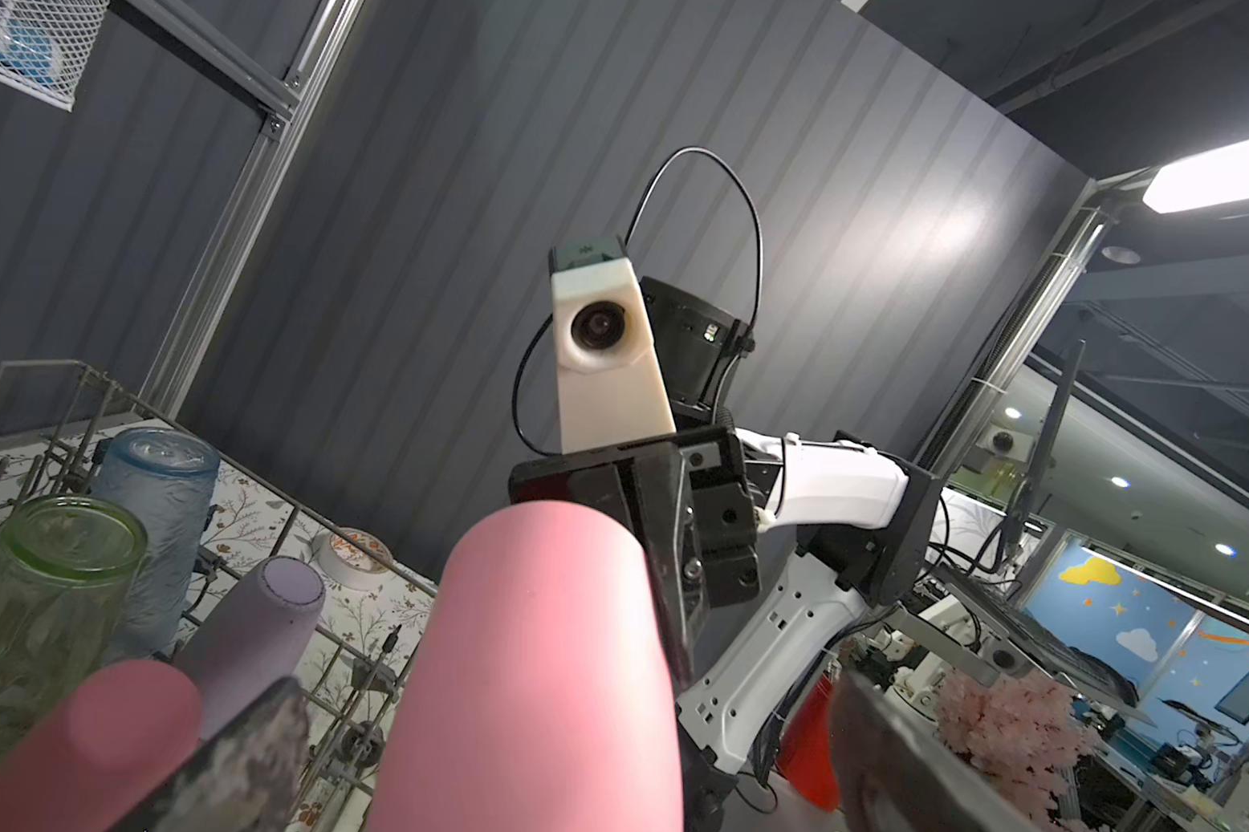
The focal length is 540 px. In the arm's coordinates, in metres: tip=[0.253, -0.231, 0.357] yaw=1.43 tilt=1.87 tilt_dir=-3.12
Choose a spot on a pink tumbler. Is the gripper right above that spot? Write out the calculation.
Pink tumbler: at (113, 740)
Spot straight below the gripper: (508, 813)
Error right in the image ≈ -0.130 m
Error up in the image ≈ 0.143 m
Image right, in the arm's axes = (cos(yaw), sin(yaw)) = (cos(1.43), sin(1.43)) = (0.140, 0.990)
Image up, in the arm's axes = (-sin(yaw), cos(yaw)) = (-0.990, 0.140)
Move = error right · image right + error up · image up = -0.130 · (0.140, 0.990) + 0.143 · (-0.990, 0.140) = (-0.160, -0.109) m
Target = tip + move = (0.253, -0.231) + (-0.160, -0.109) = (0.093, -0.340) m
Length of the move = √((-0.160)² + (-0.109)²) = 0.194 m
Lined up (within 0.02 m)? 0.194 ≥ 0.02, so no
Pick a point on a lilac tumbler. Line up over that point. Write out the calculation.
Lilac tumbler: at (247, 646)
Spot straight below the gripper: (508, 813)
Error right in the image ≈ -0.126 m
Error up in the image ≈ 0.264 m
Image right, in the arm's axes = (cos(yaw), sin(yaw)) = (cos(1.43), sin(1.43)) = (0.140, 0.990)
Image up, in the arm's axes = (-sin(yaw), cos(yaw)) = (-0.990, 0.140)
Move = error right · image right + error up · image up = -0.126 · (0.140, 0.990) + 0.264 · (-0.990, 0.140) = (-0.279, -0.088) m
Target = tip + move = (0.253, -0.231) + (-0.279, -0.088) = (-0.026, -0.319) m
Length of the move = √((-0.279)² + (-0.088)²) = 0.293 m
Already lined up (within 0.02 m)? 0.293 ≥ 0.02, so no
